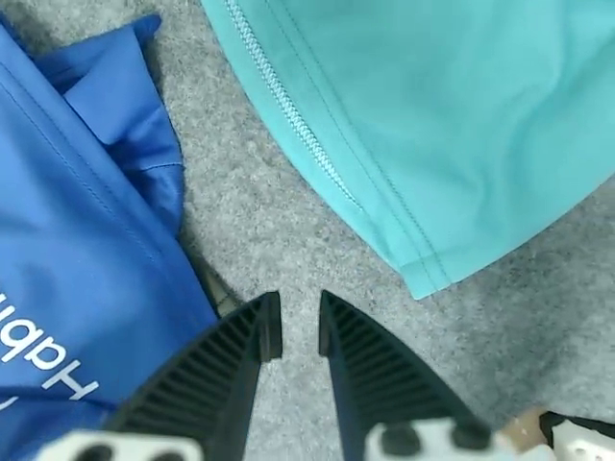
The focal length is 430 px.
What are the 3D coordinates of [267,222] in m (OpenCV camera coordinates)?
(-0.020, -0.005, 0.228)

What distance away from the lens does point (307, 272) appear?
0.763 ft

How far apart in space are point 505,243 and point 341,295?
0.087m

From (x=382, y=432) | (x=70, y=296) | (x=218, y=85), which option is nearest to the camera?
(x=382, y=432)

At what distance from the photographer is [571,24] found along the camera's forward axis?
0.621ft

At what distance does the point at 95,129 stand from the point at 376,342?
161 millimetres

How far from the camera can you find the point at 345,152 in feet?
0.698

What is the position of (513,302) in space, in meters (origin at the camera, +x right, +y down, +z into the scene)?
(0.108, 0.036, 0.226)

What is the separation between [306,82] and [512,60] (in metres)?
0.094

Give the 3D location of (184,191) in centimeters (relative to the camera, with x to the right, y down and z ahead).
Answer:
(-6.4, -2.1, 22.7)

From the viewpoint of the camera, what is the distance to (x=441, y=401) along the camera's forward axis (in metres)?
0.085

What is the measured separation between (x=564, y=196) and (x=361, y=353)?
160 mm

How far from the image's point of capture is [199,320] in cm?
21.9

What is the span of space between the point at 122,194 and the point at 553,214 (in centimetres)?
20.5

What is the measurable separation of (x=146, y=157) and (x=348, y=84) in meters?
0.104

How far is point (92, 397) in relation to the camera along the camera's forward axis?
199 mm

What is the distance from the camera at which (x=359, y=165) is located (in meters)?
0.213

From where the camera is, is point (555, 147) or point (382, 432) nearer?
point (382, 432)

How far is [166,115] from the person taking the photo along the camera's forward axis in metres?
0.216

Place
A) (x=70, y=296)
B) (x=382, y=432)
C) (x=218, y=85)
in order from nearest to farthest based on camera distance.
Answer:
(x=382, y=432), (x=70, y=296), (x=218, y=85)

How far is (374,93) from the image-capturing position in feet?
0.673

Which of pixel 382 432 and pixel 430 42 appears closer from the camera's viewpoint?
pixel 382 432
